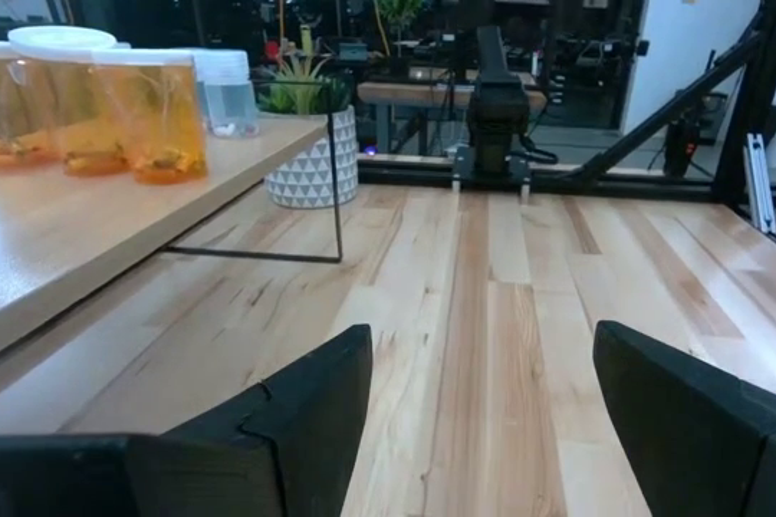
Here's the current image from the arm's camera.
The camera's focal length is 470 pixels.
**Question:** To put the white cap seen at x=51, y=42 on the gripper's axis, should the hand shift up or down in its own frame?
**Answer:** up

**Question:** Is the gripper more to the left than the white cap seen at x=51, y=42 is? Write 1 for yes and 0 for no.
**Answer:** 0

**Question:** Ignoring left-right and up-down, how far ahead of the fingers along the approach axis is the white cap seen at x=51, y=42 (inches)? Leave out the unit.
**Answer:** 7

